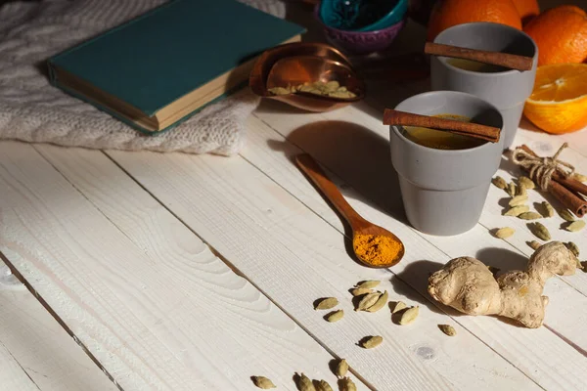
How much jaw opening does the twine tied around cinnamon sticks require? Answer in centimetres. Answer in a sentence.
I'd estimate 4.8 cm.
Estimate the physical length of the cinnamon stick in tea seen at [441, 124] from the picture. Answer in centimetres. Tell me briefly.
close to 8.0 cm
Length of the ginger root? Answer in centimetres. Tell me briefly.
Probably 9.6 cm.
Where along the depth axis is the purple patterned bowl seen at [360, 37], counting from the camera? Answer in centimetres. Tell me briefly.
About 99.2 cm.
